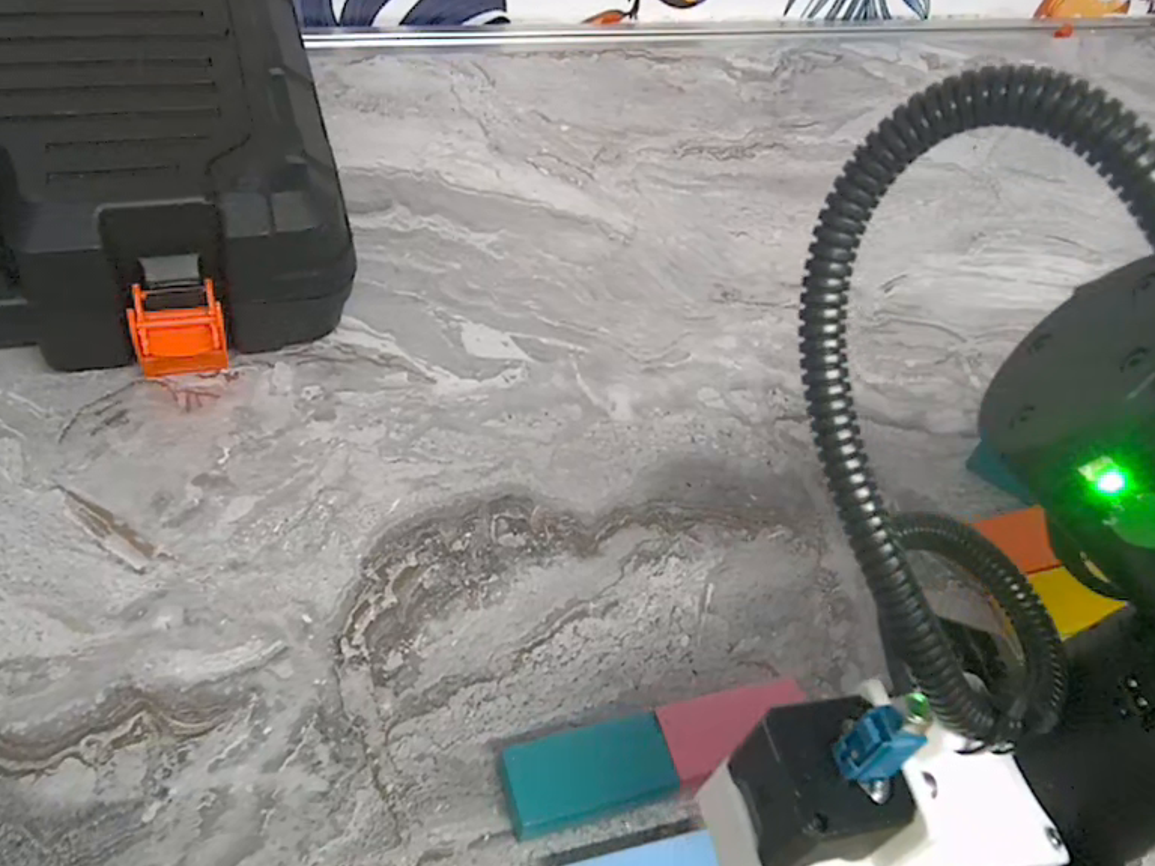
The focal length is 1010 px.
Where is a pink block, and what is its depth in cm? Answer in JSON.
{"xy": [701, 723], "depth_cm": 37.7}
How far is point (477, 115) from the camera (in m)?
0.569
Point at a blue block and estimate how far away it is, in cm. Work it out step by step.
Position in the image: (581, 773)
Edges: (509, 794), (669, 754)
Size in pixels = sqrt((669 - 509)^2 + (794 - 754)^2) = 165 px
Physical size: about 6.0 cm
Distance from the camera = focal length * physical size / size in pixels = 1010 * 6.0 / 165 = 36.7 cm
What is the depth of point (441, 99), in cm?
57.1
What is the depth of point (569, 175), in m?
0.555
